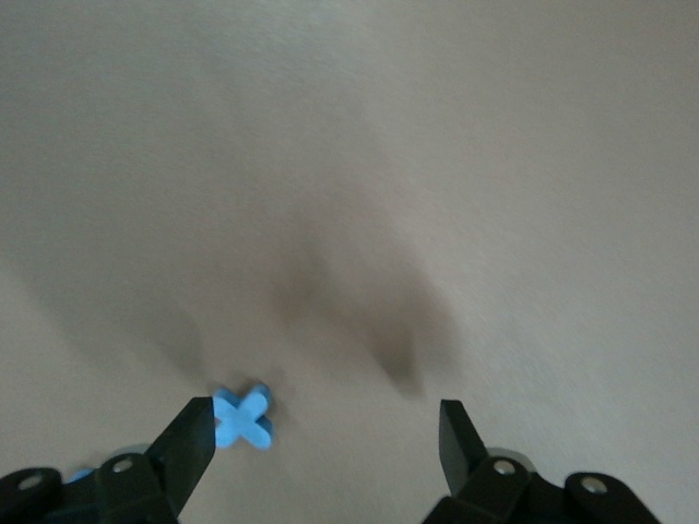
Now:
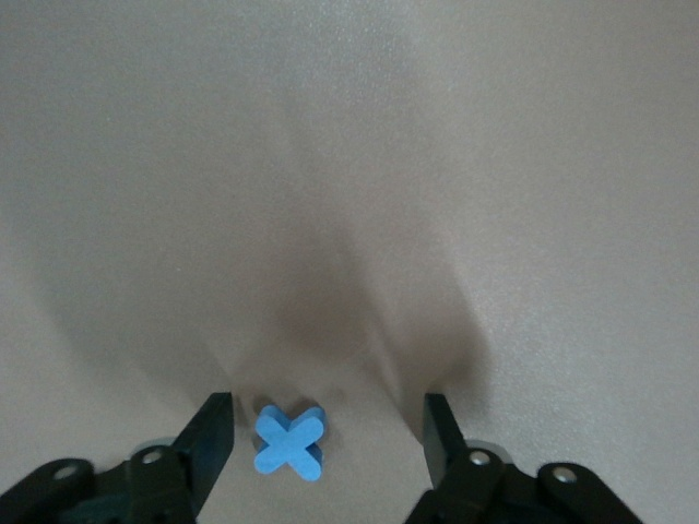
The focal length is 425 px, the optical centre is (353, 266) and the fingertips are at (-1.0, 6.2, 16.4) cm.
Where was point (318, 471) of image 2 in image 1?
[268, 439]
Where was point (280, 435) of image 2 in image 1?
[231, 412]
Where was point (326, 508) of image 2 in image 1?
[282, 471]
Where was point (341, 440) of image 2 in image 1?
[286, 411]
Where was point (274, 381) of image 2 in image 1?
[225, 366]
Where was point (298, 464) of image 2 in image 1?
[251, 436]
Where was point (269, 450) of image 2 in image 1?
[223, 426]
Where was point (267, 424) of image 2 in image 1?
[219, 404]
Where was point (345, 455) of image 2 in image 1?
[292, 424]
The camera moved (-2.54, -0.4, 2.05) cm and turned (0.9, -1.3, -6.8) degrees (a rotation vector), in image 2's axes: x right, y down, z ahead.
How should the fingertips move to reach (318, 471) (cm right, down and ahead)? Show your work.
Match in image 1: (268, 439)
Lens distortion: small
With the camera's turn undone = (268, 439) rotated by (-0.9, 1.3, 6.8) degrees = (257, 435)
Shift in x = 257 - 318 = -61 px
Pixels from centre = 257 - 353 = -96 px
Depth = (focal length * move right - pixels from centre * move ahead) / shift = (425 * (-2.54) - (-96) * 2.05) / (-61) = (-1079.5 - (-196.8)) / (-61) = -882.7 / (-61) = 14.5 cm
Right of the camera = (x - centre x) * depth / focal length = (318 - 353) * 14.5 / 425 = -1.2 cm
Down from the camera = (y - centre y) * depth / focal length = (471 - 266) * 14.5 / 425 = 7.0 cm
From the fingertips = (right, down, depth) - fingertips = (-1.2, 7.0, 14.5) - (-1.0, 6.2, 16.4) = (-0.2, 0.8, -1.9) cm
Between the fingers? yes
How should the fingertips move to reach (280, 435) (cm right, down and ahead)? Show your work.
Match in image 1: (231, 412)
Lens distortion: small
With the camera's turn undone = (231, 412) rotated by (-0.9, 1.3, 6.8) degrees = (224, 404)
Shift in x = 224 - 280 = -56 px
Pixels from centre = 224 - 353 = -129 px
Depth = (focal length * move right - pixels from centre * move ahead) / shift = (425 * (-2.54) - (-129) * 2.05) / (-56) = (-1079.5 - (-264.45)) / (-56) = -815.05 / (-56) = 14.6 cm
Right of the camera = (x - centre x) * depth / focal length = (280 - 353) * 14.6 / 425 = -2.5 cm
Down from the camera = (y - centre y) * depth / focal length = (435 - 266) * 14.6 / 425 = 5.8 cm
From the fingertips = (right, down, depth) - fingertips = (-2.5, 5.8, 14.6) - (-1.0, 6.2, 16.4) = (-1.5, -0.4, -1.8) cm
Between the fingers? yes
